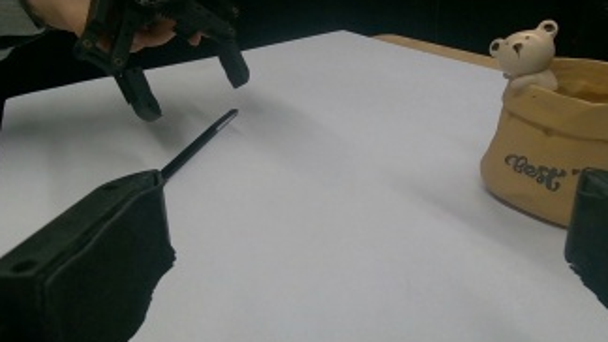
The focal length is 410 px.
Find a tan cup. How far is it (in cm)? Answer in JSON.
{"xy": [575, 128], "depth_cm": 20.1}
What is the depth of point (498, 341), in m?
0.173
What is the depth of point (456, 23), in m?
1.515
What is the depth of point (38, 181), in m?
0.311
